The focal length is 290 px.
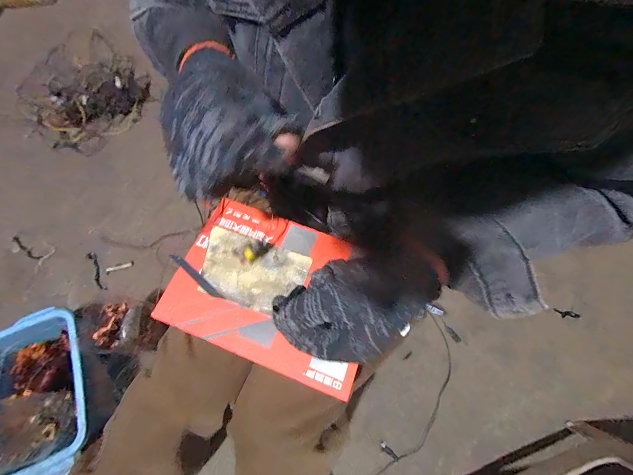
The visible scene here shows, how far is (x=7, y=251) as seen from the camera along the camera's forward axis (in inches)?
30.24

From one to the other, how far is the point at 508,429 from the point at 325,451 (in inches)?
19.79

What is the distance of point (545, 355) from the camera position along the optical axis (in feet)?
2.265

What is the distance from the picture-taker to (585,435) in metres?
0.563

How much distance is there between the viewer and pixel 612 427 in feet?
1.835

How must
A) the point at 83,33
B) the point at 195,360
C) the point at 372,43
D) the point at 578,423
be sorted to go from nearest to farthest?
the point at 372,43
the point at 195,360
the point at 578,423
the point at 83,33

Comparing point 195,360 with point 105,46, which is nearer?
point 195,360

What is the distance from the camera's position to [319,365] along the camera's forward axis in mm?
274

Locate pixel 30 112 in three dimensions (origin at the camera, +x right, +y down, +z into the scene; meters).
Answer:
(-0.799, -0.349, 0.811)

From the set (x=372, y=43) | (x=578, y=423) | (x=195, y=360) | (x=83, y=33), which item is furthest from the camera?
(x=83, y=33)

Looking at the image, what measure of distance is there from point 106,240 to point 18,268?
219 millimetres

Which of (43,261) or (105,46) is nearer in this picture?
(43,261)

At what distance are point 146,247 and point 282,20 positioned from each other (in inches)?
29.17

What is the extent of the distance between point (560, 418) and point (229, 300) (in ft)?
2.457

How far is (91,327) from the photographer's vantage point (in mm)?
564

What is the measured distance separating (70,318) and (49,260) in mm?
315

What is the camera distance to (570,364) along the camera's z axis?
26.93 inches

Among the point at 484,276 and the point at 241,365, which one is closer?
the point at 484,276

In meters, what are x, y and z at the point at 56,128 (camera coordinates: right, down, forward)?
(-0.746, -0.313, 0.832)

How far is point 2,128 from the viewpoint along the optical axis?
945 mm

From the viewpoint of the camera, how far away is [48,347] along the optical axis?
2.012ft

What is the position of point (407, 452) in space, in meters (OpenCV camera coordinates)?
(0.190, 0.447, 0.605)

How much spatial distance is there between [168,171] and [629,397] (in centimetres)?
122.3
